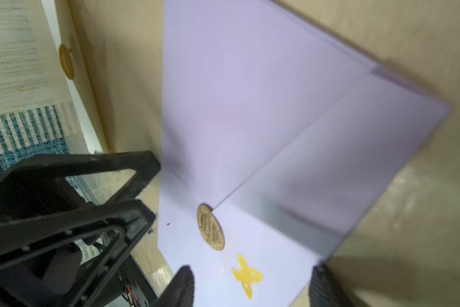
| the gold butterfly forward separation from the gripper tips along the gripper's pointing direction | 1.1 inches |
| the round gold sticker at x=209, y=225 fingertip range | 2.5 inches |
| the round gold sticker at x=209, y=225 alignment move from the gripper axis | left: 1.0 inches; down: 0.9 inches |
